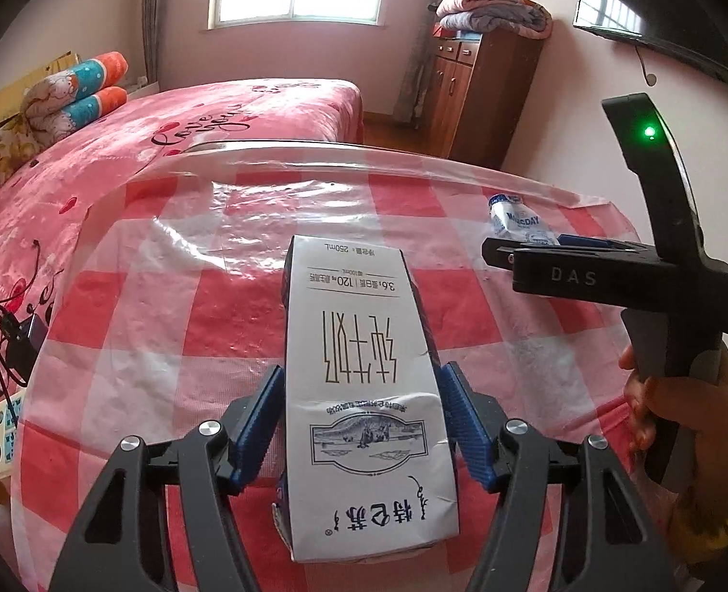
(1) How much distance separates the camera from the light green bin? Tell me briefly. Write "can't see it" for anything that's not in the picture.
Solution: can't see it
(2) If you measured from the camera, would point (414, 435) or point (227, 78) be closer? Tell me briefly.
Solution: Going with point (414, 435).
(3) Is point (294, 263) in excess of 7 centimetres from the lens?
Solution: yes
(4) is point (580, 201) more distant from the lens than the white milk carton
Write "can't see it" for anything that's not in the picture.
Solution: yes
